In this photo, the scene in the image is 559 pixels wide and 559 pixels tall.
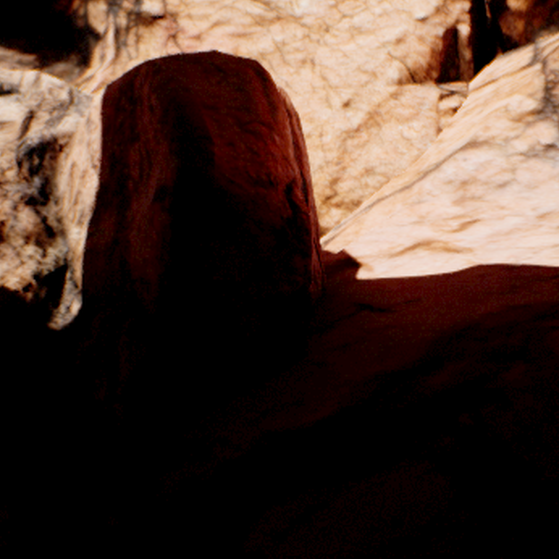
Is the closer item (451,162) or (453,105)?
(451,162)

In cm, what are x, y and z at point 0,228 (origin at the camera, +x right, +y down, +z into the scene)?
(-360, -61, 768)

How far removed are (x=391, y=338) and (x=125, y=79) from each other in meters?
4.50

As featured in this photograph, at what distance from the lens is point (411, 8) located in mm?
16707

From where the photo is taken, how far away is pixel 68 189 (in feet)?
26.2

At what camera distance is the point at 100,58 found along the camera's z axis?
17430 mm

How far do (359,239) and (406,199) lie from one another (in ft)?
7.56

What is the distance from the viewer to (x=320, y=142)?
13.8 m

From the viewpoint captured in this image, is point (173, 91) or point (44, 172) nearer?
point (173, 91)

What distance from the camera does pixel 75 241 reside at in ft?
25.1

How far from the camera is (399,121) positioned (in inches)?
549

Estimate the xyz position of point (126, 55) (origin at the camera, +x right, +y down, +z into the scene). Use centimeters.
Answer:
(-417, -633, 1665)

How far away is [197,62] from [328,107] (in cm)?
878

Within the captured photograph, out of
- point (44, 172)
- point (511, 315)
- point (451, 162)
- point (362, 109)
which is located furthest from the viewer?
point (362, 109)

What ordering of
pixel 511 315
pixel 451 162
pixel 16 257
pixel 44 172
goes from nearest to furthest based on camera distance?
pixel 511 315
pixel 16 257
pixel 44 172
pixel 451 162

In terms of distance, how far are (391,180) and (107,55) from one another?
9687mm

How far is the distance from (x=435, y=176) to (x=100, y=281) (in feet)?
24.2

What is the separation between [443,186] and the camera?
10.9 meters

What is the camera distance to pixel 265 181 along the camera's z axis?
540cm

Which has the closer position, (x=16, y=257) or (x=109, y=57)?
(x=16, y=257)

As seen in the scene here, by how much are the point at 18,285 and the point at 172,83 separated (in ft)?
11.1

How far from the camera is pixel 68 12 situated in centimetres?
1765

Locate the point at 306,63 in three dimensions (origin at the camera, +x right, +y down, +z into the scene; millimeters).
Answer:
(951, -6221, 15981)
